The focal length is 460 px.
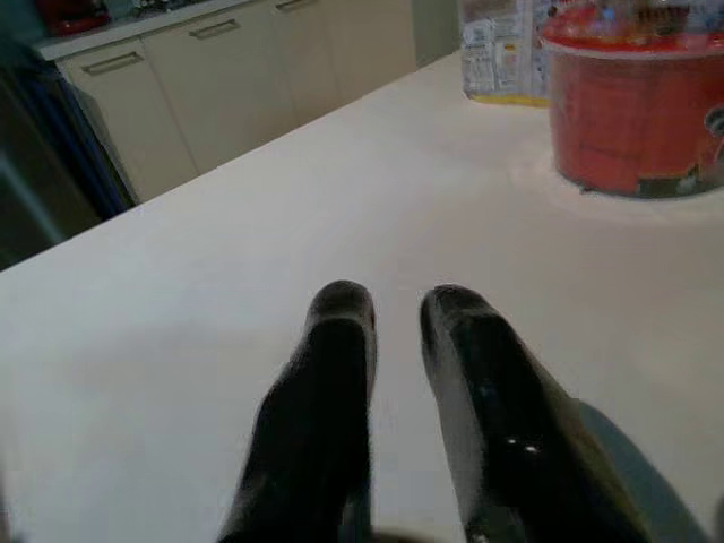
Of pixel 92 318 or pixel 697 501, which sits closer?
pixel 697 501

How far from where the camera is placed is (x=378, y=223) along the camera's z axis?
295mm

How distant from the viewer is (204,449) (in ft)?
0.597

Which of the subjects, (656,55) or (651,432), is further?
(656,55)

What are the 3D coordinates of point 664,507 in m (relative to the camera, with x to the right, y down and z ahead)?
(0.091, 0.072, 0.138)

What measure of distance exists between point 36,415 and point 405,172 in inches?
10.49

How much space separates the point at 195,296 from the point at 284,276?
0.053 m

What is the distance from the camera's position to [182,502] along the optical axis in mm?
165

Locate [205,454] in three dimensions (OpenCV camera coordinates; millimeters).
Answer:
(-62, 73, 180)

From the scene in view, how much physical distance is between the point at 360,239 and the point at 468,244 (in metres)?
0.066

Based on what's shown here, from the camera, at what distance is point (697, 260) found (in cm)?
21.6

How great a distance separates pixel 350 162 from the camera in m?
0.377

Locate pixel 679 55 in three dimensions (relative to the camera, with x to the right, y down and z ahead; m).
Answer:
(0.144, -0.097, 0.209)

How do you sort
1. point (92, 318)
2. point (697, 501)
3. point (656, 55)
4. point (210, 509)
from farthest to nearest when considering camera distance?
point (92, 318)
point (656, 55)
point (210, 509)
point (697, 501)

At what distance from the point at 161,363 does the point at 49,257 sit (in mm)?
189

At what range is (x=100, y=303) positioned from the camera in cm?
27.9

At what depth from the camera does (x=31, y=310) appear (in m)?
0.288

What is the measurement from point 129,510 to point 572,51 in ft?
0.955

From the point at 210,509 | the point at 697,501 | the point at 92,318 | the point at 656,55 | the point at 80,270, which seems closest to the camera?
the point at 697,501

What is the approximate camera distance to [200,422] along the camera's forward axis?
0.633ft

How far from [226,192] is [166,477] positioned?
0.814 feet

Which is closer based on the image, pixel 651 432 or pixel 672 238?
pixel 651 432

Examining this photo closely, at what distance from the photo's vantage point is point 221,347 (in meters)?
0.228
